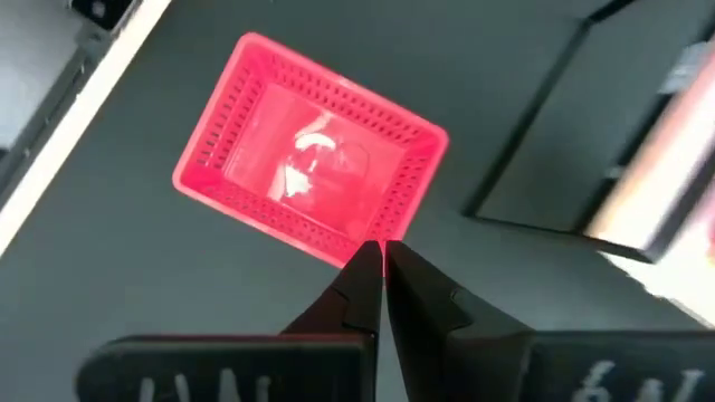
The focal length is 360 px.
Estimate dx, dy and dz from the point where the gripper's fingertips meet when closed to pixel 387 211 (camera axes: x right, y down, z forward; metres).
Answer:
(0.013, -0.011, 0.168)

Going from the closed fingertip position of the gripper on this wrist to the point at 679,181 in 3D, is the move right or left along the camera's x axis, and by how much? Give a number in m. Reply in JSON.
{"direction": "right", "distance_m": 0.115}

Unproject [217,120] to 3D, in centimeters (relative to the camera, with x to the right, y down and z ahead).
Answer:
(-9.3, -5.5, 24.2)

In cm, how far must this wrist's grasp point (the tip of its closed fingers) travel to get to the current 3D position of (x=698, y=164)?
12.7

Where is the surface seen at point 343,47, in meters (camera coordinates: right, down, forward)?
(-0.010, -0.127, 0.297)

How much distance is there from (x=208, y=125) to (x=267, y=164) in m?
0.065

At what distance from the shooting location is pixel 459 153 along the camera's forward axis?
30.7 centimetres

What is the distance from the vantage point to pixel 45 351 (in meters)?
0.290

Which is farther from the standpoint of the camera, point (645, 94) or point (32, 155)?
point (32, 155)

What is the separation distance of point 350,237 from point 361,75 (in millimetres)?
134

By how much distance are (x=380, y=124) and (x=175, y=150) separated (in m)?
0.165

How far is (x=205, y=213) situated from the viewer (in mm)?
294

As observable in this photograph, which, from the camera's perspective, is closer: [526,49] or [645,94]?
[645,94]

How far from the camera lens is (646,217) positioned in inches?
5.51

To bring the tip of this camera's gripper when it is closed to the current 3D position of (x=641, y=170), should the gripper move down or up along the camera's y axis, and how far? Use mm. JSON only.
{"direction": "up", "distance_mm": 32}

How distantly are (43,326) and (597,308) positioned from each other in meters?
0.468

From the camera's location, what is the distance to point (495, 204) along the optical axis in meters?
0.311

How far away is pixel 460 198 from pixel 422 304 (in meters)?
0.253

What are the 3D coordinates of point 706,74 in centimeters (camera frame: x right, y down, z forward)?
(15.4, -5.6, 15.8)

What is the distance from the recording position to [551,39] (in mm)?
308

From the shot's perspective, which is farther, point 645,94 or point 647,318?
point 647,318

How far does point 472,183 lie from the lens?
308 millimetres

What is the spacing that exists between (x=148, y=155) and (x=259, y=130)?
9.3 centimetres

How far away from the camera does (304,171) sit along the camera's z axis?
29.3 centimetres

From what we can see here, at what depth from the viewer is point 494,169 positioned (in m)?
0.309
